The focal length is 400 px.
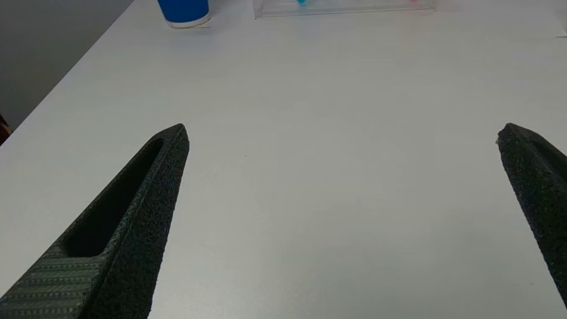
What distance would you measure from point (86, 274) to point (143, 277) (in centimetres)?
1.8

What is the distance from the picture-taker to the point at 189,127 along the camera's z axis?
35.9 cm

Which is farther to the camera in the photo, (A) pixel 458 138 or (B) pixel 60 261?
(A) pixel 458 138

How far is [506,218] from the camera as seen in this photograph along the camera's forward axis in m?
0.251

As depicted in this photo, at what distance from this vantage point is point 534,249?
0.762 feet

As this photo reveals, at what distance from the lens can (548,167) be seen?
92mm

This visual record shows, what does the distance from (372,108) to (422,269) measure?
166mm

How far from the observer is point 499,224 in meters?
0.249

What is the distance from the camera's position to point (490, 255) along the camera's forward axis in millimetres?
232

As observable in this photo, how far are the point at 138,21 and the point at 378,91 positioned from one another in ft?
1.222

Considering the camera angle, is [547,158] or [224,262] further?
[224,262]

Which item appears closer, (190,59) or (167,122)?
(167,122)

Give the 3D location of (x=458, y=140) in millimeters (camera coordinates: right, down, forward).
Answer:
(142, -15, 310)

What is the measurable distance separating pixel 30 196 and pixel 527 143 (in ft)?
1.105

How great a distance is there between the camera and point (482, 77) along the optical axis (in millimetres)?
375

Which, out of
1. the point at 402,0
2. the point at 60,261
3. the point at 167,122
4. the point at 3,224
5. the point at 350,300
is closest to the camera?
the point at 60,261

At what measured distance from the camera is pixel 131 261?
3.35 inches

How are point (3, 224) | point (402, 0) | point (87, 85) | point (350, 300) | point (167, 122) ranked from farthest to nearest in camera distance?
1. point (402, 0)
2. point (87, 85)
3. point (167, 122)
4. point (3, 224)
5. point (350, 300)

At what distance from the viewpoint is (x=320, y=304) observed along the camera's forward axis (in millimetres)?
223

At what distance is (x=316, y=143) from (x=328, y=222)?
8.2 cm

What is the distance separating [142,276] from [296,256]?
0.548ft

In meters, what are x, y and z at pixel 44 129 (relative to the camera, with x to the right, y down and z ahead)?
(-0.222, -0.029, 0.383)

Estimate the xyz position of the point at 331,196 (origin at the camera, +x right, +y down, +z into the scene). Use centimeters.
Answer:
(3.5, 2.6, 28.1)
